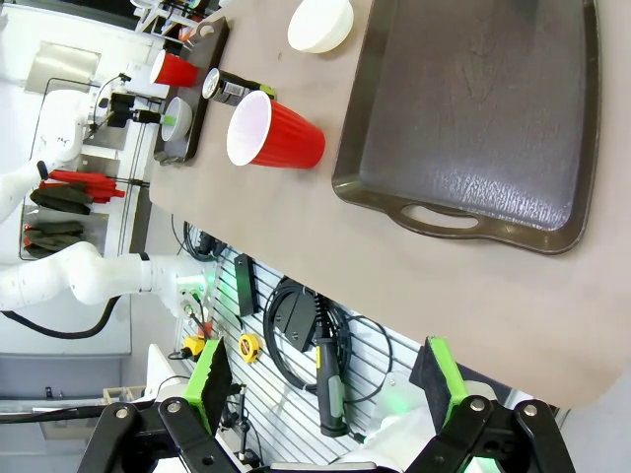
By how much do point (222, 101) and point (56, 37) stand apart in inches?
144.63

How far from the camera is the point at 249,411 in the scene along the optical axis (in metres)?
0.822

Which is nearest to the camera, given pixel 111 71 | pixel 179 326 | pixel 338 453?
pixel 338 453

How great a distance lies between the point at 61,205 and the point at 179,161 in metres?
3.407

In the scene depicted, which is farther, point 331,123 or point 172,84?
point 172,84

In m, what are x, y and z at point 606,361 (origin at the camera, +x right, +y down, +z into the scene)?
(0.239, 0.097, 0.218)

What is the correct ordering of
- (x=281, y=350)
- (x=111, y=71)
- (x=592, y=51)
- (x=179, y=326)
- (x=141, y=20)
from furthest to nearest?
(x=111, y=71) → (x=141, y=20) → (x=179, y=326) → (x=281, y=350) → (x=592, y=51)

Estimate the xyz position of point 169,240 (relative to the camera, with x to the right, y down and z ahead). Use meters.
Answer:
(-1.492, -0.034, 3.323)

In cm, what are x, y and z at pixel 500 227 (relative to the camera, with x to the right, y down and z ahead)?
(16.0, -1.5, 29.1)

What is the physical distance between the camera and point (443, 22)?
345 millimetres

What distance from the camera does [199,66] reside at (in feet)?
2.754

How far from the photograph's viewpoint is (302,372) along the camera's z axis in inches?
27.47

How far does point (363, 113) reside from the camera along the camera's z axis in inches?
16.42

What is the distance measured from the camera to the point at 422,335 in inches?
13.98

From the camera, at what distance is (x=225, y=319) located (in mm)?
921

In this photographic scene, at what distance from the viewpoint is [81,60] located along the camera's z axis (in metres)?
2.763

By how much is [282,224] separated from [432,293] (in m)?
0.263

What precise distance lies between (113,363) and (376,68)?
531.5 centimetres

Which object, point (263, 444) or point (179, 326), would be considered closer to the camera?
point (263, 444)

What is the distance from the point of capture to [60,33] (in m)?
2.468

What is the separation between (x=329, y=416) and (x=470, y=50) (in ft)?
1.904

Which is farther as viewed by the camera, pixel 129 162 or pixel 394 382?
pixel 129 162

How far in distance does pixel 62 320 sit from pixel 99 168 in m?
1.921
